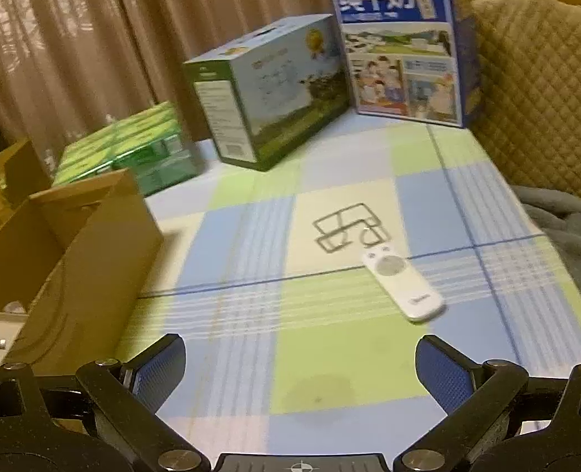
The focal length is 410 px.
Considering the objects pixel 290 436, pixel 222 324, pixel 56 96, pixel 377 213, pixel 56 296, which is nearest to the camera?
pixel 290 436

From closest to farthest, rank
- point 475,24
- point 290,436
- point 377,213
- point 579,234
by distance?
point 290,436, point 377,213, point 475,24, point 579,234

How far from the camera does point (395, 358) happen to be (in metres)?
0.361

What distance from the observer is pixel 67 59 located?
1532 millimetres

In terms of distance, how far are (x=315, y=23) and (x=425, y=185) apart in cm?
36.9

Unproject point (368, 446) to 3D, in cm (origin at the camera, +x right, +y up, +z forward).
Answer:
(6.1, -16.8, 29.9)

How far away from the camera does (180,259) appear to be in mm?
566

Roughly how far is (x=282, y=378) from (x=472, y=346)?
17.9cm

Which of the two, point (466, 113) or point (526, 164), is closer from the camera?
point (466, 113)

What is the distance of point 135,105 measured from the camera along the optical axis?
1.691m

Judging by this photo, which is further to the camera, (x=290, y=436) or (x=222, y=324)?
(x=222, y=324)

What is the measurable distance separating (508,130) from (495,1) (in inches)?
10.34

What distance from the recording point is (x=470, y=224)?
473 mm

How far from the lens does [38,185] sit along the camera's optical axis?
1287 millimetres

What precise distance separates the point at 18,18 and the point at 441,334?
199.1cm

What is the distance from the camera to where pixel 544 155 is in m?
0.756

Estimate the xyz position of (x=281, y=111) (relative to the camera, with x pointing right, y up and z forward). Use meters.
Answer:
(-0.016, 0.211, 0.686)

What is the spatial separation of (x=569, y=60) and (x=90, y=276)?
0.896 metres

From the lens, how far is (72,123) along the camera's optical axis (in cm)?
171.0

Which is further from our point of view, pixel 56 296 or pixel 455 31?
pixel 455 31

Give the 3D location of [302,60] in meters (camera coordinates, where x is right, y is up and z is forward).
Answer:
(0.019, 0.307, 0.688)

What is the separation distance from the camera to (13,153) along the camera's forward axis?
1155 mm

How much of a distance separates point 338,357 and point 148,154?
50.4cm
